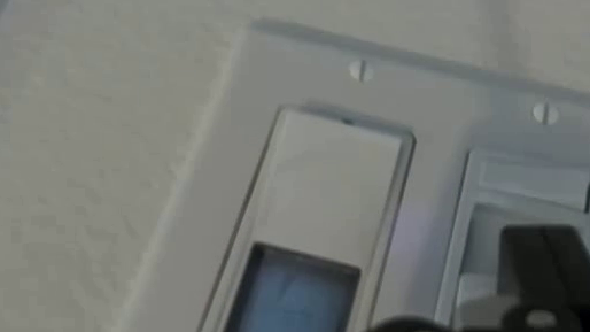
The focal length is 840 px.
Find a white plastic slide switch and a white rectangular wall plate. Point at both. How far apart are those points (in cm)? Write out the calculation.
White plastic slide switch: at (309, 248), depth ≈ 18.3 cm
White rectangular wall plate: at (568, 151), depth ≈ 20.5 cm
Difference across the image ≈ 6.5 cm
Depth difference = 20.5 - 18.3 = 2.2 cm
Distance = √(difference across the image² + depth difference²) = √(6.5² + 2.2²) = 6.9 cm
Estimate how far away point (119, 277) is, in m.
0.181
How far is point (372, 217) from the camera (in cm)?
18.8
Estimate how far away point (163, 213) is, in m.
0.187
